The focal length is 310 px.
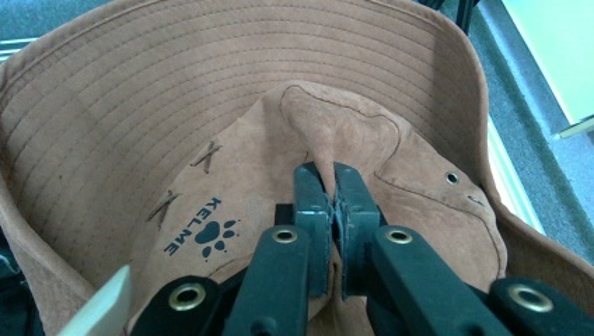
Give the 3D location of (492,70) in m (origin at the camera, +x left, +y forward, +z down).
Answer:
(-0.856, 1.321, -0.424)

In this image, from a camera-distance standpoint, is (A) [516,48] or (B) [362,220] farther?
(A) [516,48]

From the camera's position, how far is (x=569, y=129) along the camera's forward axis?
3.965ft

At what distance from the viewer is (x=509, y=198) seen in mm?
1138

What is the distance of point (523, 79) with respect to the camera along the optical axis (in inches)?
51.64

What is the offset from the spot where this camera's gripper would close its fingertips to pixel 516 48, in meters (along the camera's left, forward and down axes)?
(-0.954, 1.212, -0.530)

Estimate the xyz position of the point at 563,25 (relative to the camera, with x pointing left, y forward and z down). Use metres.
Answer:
(-1.002, 1.136, -0.532)

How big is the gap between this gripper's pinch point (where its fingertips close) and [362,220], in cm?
3.5

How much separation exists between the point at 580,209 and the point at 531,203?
0.670 ft

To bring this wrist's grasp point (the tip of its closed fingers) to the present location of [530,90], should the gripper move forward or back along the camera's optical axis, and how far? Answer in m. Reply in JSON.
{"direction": "forward", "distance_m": 1.186}

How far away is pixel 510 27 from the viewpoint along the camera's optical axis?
132.1 cm

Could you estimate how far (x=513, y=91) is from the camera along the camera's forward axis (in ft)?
4.25

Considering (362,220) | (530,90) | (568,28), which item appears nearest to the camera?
(362,220)

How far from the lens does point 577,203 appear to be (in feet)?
3.82

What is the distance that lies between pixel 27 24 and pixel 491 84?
1.81m

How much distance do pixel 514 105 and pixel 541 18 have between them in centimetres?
34.2

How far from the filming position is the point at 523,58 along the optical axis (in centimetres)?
130.6

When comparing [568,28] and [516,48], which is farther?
[516,48]

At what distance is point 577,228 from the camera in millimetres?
1132

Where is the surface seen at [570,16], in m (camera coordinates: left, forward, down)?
(-1.001, 1.108, -0.554)

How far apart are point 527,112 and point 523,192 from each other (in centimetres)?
36.5

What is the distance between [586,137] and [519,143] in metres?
0.33

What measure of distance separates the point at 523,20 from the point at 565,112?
0.42 metres

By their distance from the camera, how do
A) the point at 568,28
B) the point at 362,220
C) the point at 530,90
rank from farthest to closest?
the point at 530,90, the point at 568,28, the point at 362,220

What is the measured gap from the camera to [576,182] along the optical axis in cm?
119.4
